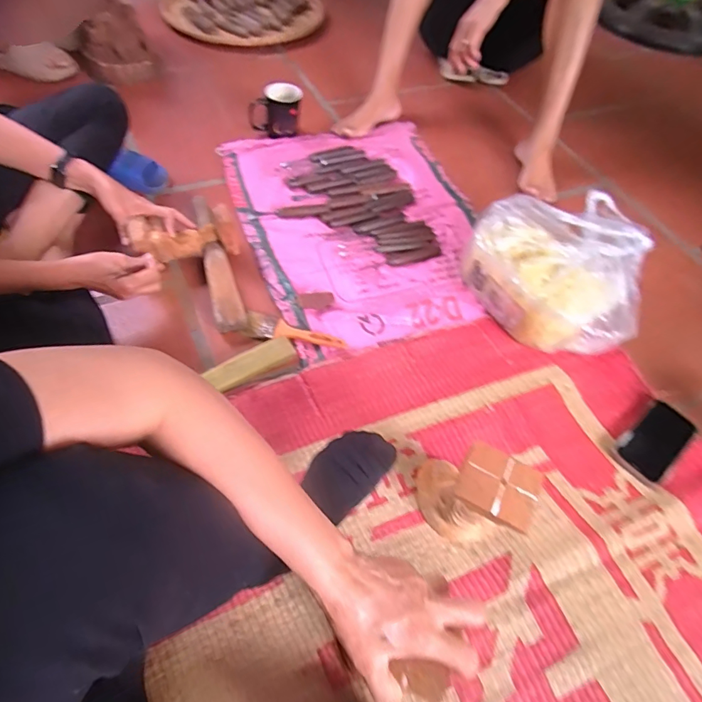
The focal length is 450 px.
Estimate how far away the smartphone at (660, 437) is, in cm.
68.5
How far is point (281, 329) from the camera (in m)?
0.742
